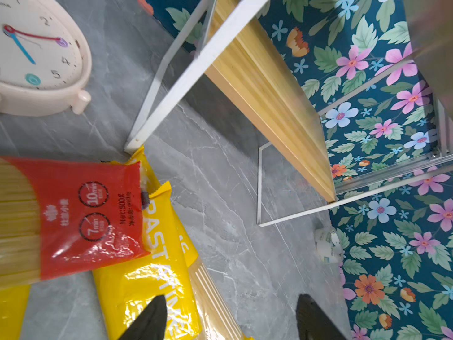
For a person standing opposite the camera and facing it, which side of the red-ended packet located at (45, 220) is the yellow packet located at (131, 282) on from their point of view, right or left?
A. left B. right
A. left
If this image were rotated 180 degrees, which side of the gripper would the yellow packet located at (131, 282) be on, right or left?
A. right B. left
A. right
